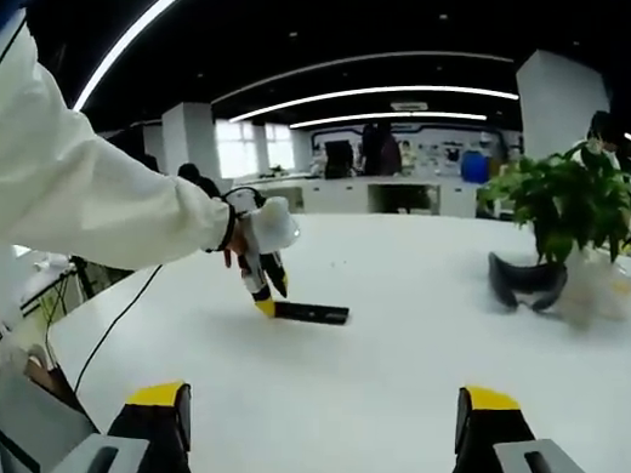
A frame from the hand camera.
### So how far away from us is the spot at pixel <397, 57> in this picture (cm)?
It's 260.1 cm away.

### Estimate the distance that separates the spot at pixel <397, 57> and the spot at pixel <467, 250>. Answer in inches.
About 124.2 in.

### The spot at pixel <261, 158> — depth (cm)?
The depth is 467.6 cm.

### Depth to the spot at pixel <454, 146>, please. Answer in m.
3.695 m or so.

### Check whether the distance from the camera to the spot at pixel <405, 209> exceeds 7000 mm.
no

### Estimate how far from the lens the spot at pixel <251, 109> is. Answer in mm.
Looks like 4187 mm.

